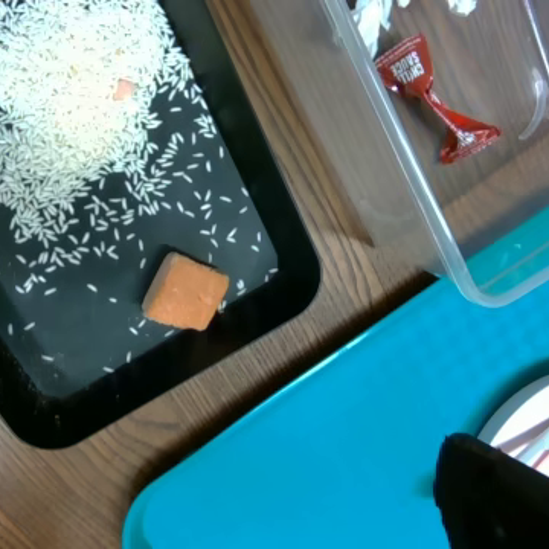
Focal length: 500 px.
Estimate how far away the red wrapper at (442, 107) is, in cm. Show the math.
True span ≈ 7.9 cm
Endpoints: (397, 46), (475, 151)
Apparent span = √((475 − 397)² + (151 − 46)²) = 131 px
Depth = focal length × true span / apparent span = 500 × 7.9 / 131 = 30.2 cm
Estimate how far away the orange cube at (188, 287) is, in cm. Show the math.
True span ≈ 3.8 cm
Endpoints: (170, 326), (200, 264)
Apparent span = √((200 − 170)² + (326 − 264)²) = 69 px
Depth = focal length × true span / apparent span = 500 × 3.8 / 69 = 27.5 cm
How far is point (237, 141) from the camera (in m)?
0.275
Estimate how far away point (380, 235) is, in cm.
30.7
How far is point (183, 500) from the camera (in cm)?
33.0
